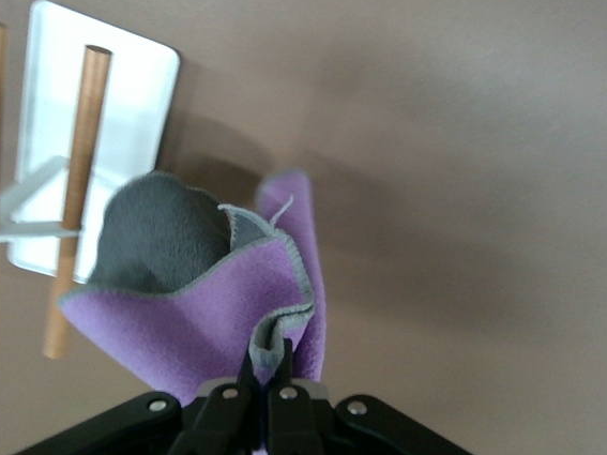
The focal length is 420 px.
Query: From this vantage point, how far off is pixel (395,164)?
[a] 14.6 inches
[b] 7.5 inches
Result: a
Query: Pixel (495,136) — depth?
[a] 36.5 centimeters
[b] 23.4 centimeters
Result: a
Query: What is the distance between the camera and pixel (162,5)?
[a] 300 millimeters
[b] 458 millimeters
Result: a
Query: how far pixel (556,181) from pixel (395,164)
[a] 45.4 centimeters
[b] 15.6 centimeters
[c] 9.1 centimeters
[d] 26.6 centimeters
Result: b
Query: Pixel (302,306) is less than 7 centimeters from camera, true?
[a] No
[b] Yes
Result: a
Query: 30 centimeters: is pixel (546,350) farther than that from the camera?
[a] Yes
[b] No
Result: a
